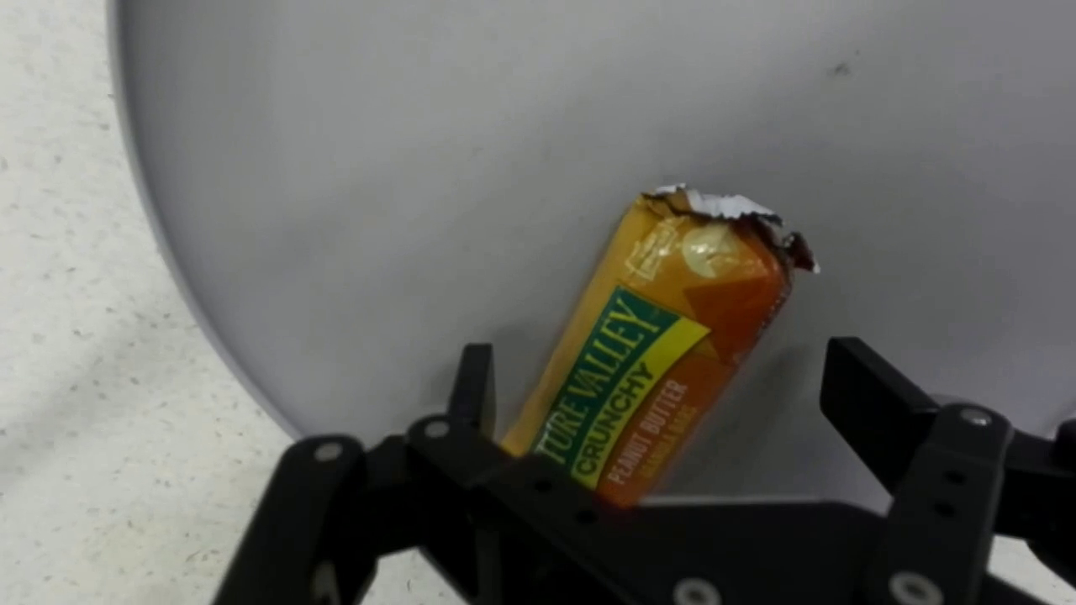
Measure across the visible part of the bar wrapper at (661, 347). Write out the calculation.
Physical size ≈ 4.1 cm
Endpoints: (585, 290), (720, 391)
Size in pixels = √((720 − 585)² + (391 − 290)²) = 169 px
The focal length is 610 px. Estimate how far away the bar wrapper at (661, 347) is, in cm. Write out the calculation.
Depth = focal length × physical size ÷ size in pixels = 610 × 4.1 ÷ 169 = 14.8 cm
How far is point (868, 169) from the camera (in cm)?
15.5
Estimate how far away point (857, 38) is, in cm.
14.4
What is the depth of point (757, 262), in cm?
13.8
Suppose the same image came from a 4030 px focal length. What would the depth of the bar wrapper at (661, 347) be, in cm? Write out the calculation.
Depth = focal length × physical size ÷ size in pixels = 4030 × 4.1 ÷ 169 = 97.8 cm
